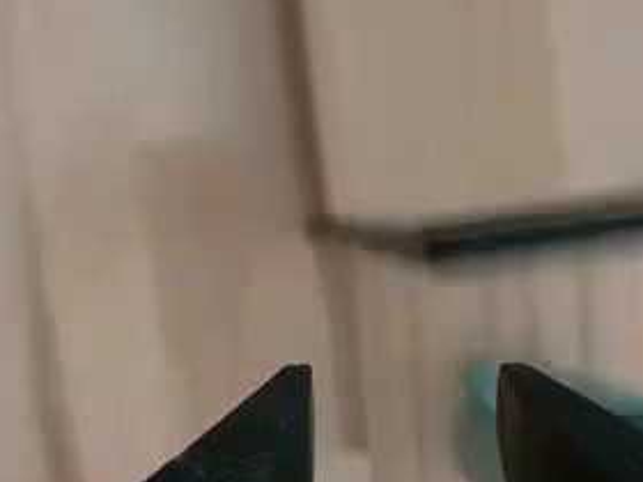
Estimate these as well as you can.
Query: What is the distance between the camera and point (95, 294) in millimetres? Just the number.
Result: 328
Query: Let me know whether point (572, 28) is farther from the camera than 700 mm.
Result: no
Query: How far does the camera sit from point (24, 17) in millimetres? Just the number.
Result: 320
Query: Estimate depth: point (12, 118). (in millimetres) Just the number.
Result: 320
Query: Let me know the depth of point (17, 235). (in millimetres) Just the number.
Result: 322
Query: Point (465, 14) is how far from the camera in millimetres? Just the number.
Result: 338
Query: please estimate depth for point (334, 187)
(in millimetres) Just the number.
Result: 345
